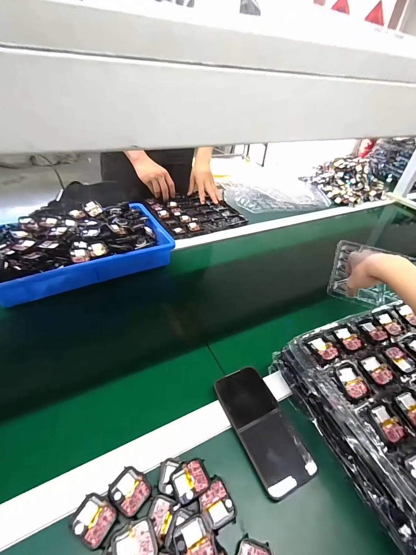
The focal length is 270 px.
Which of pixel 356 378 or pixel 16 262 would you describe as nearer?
pixel 356 378

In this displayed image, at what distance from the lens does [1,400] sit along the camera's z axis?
867 mm

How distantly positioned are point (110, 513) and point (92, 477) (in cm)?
4.6

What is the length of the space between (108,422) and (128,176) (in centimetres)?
80.7

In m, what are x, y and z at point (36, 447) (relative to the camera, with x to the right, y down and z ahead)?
(-0.239, 0.236, 0.379)

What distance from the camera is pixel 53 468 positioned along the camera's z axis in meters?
0.384

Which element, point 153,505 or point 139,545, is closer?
point 139,545

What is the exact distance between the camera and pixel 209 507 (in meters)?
0.311

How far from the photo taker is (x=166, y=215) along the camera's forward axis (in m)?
0.851

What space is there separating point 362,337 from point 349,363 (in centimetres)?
6.3

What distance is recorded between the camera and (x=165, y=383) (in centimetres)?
44.4

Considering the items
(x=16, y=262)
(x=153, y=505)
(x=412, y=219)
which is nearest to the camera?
(x=153, y=505)

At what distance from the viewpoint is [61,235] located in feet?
1.861

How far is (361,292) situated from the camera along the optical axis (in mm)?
656

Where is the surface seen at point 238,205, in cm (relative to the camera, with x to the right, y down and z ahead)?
(10.9, -25.3, 95.5)

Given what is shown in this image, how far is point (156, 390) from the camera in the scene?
0.441 m

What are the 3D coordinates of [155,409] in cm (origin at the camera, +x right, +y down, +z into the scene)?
(-8.4, 21.0, 43.5)

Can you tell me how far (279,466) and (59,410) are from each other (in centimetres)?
31.9

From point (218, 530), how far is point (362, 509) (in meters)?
0.177

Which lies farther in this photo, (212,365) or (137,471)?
(212,365)

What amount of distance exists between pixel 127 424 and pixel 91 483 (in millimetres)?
107

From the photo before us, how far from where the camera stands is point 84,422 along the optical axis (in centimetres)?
41.3

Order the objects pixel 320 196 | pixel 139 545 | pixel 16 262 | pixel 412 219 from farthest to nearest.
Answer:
pixel 412 219, pixel 320 196, pixel 16 262, pixel 139 545
